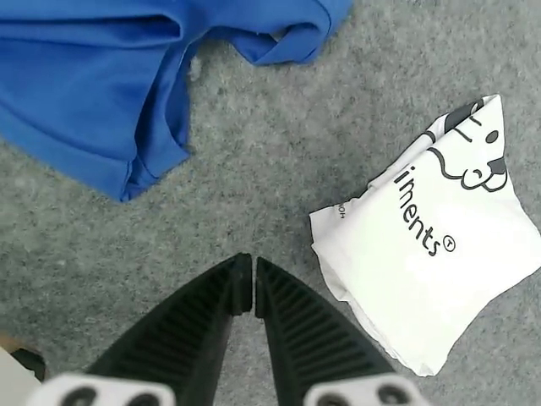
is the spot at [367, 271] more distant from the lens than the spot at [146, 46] yes
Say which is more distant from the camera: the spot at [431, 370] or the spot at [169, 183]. the spot at [431, 370]
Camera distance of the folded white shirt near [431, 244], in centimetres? 26.8 centimeters
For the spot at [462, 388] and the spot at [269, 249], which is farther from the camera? the spot at [462, 388]
